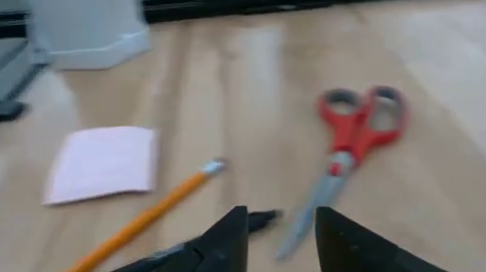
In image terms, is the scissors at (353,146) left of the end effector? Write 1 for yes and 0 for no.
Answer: 0
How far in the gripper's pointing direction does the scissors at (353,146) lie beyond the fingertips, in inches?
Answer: 5 in.
